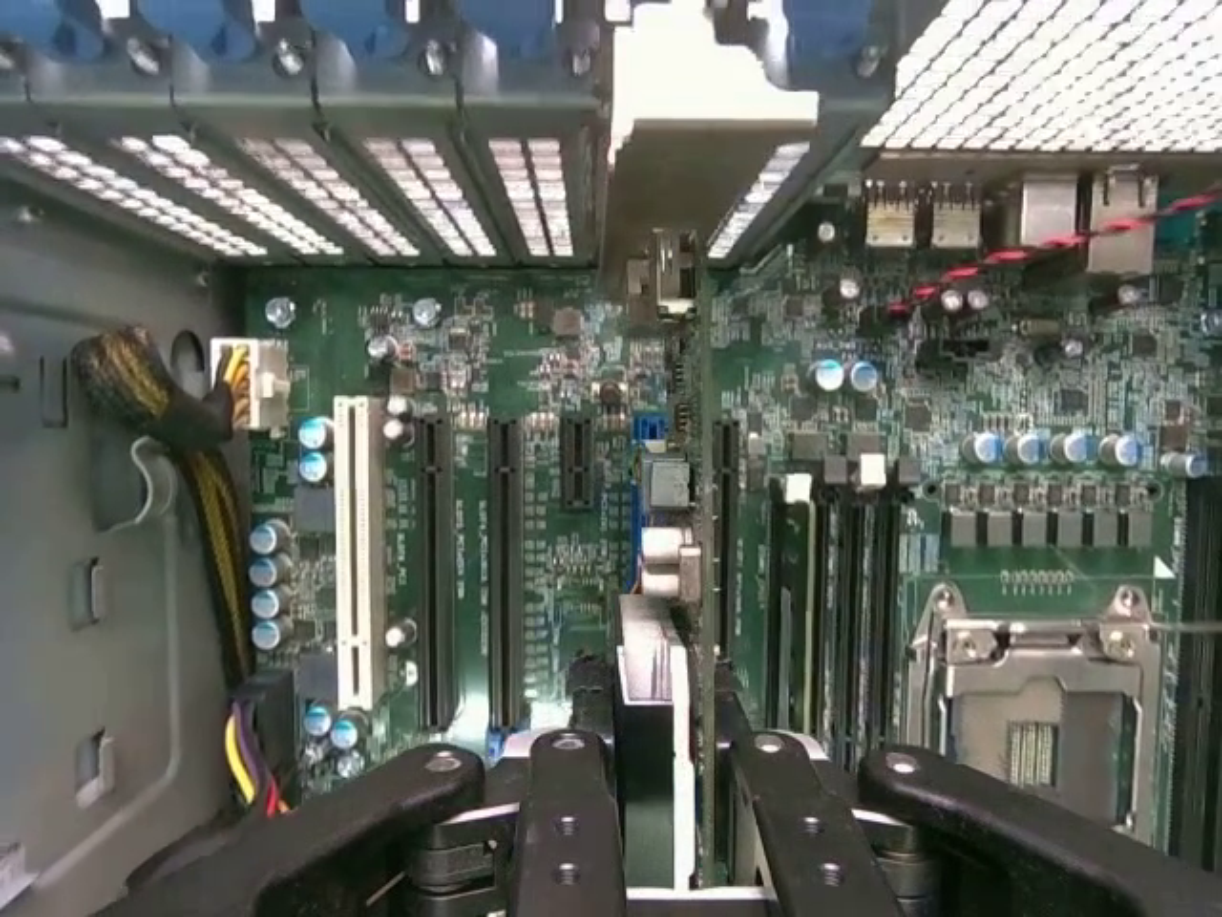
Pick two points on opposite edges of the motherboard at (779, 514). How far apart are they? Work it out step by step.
Actual span ≈ 27.5 cm
Opposite edges: (252, 485), (1185, 537)
Span in the image = √((1185 - 252)² + (537 - 485)²) = 934 px
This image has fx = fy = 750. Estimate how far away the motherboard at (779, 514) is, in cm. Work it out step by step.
Distance = focal length × actual span / span in the image = 750 × 27.5 / 934 = 22.1 cm
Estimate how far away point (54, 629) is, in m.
0.150
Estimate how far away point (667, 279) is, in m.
0.127
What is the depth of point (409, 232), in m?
0.179
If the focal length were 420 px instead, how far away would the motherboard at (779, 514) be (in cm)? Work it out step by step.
Distance = focal length × actual span / span in the image = 420 × 27.5 / 934 = 12.4 cm
